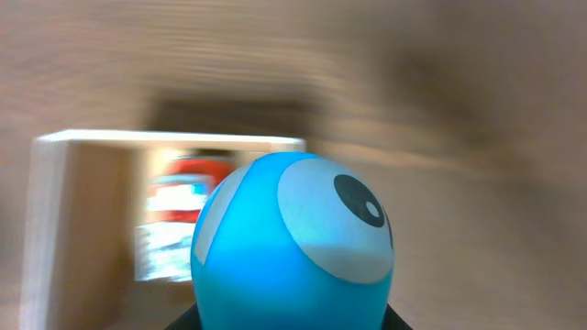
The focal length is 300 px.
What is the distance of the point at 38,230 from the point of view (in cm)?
32.9

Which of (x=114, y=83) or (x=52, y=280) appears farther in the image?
(x=114, y=83)

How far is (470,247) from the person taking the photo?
0.282 meters

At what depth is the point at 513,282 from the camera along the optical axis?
0.276 meters

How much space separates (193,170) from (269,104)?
4.10 inches

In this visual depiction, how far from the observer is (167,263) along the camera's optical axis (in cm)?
23.8

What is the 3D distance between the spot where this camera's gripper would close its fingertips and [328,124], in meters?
0.224

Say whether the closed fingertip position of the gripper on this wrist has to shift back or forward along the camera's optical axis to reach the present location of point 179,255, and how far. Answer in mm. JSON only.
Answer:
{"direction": "forward", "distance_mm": 143}

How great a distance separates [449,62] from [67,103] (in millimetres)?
412

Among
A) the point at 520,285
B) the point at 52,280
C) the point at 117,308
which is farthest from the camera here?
the point at 117,308

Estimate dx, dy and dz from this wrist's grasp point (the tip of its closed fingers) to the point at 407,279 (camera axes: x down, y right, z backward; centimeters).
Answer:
(7.7, 11.3, -19.1)

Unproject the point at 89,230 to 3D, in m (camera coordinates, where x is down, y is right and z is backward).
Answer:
(0.062, -0.187, -0.274)

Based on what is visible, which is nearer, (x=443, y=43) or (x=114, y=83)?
(x=443, y=43)

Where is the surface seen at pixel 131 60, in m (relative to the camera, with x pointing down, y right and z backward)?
(-0.114, -0.176, -0.327)

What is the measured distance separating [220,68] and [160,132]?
0.311 ft

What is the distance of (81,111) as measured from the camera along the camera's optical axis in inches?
13.00

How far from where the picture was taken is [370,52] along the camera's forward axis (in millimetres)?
301

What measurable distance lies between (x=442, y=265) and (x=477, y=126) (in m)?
0.139

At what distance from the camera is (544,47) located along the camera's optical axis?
284 millimetres

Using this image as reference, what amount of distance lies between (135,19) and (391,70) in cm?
28.4

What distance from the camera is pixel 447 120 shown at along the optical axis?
0.952 ft

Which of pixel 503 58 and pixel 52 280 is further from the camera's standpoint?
pixel 503 58

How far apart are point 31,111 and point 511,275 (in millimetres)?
533

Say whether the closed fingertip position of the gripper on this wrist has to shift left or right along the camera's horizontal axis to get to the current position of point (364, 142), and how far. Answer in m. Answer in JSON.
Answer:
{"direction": "right", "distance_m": 0.074}

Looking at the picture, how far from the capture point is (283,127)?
1.005ft

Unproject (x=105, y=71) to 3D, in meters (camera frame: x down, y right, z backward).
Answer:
(-0.103, -0.206, -0.329)

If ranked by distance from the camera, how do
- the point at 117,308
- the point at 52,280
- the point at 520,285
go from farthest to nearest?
the point at 117,308, the point at 520,285, the point at 52,280
